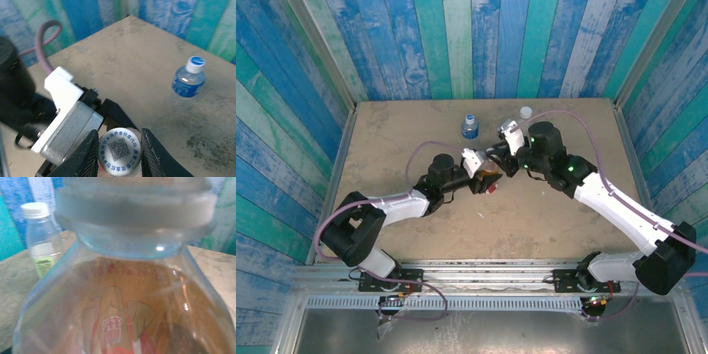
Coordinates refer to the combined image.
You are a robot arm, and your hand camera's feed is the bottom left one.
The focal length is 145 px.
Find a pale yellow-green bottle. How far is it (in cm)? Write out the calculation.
Position in the image: (42, 247)
Edges: (32, 202), (52, 266)
Size in pixels = √((52 - 32)² + (266 - 202)²) = 67 px
Real size ≈ 11.3 cm
Distance from the camera = focal length × real size / size in pixels = 145 × 11.3 / 67 = 24.5 cm
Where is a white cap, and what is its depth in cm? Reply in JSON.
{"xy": [35, 209], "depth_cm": 22.2}
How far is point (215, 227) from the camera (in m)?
0.54
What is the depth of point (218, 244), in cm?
56.6
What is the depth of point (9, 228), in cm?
46.1
